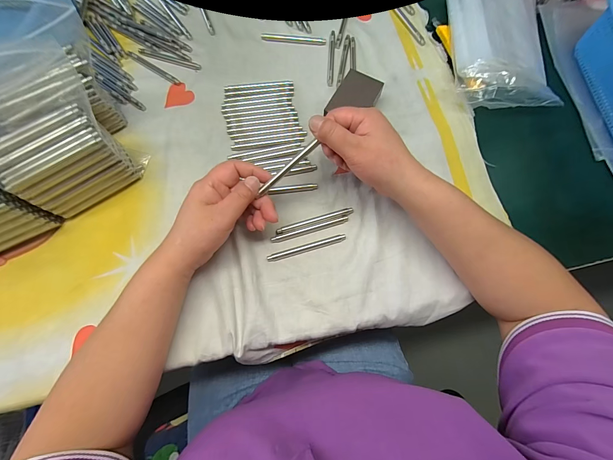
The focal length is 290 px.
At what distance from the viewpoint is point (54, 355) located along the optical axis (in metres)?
0.31

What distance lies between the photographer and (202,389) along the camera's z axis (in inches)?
18.13

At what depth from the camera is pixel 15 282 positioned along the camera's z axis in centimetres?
32.3

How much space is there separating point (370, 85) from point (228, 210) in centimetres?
24.5

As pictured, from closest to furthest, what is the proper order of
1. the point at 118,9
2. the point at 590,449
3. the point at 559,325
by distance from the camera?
the point at 590,449 < the point at 559,325 < the point at 118,9

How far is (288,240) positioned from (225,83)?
0.24 meters

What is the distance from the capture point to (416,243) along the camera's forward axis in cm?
34.3

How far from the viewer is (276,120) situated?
1.257 feet

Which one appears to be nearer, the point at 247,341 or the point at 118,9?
the point at 247,341

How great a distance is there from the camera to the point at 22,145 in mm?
276

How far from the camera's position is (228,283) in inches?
12.66

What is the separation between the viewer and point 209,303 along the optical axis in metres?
0.32

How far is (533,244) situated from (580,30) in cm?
37.9

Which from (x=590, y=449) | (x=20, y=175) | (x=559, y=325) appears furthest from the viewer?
(x=20, y=175)

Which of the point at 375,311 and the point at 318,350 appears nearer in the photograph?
the point at 375,311

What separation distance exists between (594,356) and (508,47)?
1.269ft

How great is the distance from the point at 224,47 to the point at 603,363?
0.54 meters

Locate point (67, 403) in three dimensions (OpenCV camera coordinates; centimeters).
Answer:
(-19.6, 14.2, 23.7)

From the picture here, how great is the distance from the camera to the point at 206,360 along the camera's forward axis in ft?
1.00

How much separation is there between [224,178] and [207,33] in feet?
0.93

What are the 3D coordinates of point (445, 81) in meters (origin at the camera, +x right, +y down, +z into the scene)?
(0.195, -0.208, 0.406)

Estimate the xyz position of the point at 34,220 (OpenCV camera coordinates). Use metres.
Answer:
(-0.291, -0.010, 0.309)

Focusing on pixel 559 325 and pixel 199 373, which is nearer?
pixel 559 325
